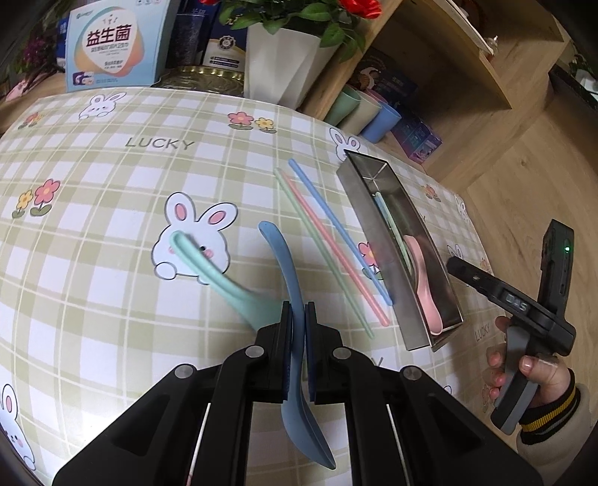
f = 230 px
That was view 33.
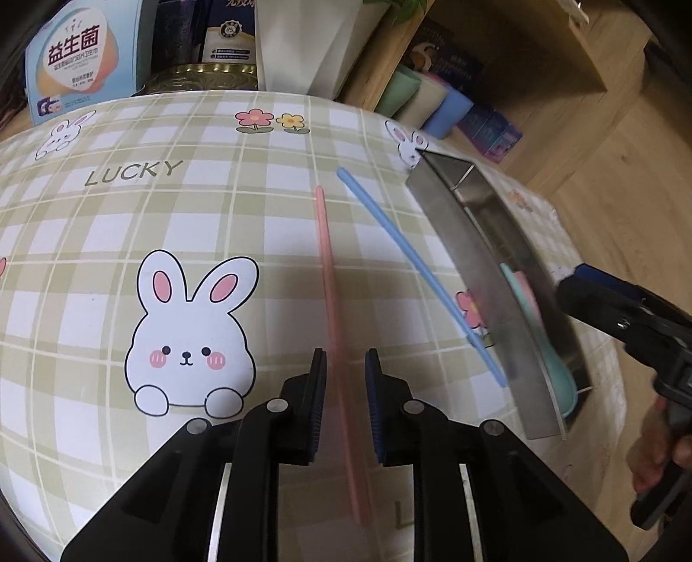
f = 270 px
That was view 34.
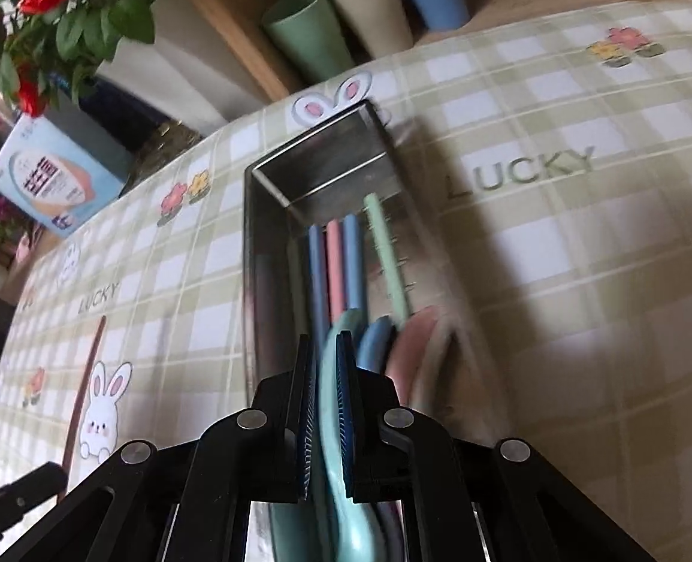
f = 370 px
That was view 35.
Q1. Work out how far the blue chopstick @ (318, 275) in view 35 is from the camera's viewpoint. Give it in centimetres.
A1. 20.9 centimeters.

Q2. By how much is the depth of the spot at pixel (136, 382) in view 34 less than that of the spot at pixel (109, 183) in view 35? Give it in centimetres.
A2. 42.3 centimeters.

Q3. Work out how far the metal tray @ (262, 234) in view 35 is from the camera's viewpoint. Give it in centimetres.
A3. 20.9 centimeters.

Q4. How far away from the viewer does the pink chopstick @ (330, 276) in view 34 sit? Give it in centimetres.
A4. 16.4 centimeters.

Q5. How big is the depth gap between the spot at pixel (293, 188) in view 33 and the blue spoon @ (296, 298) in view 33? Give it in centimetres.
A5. 14.4 centimeters.

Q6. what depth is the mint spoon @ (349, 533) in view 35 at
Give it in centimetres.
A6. 10.9 centimeters.

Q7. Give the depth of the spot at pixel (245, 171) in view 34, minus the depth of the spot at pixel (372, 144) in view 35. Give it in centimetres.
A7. -4.6 centimeters.

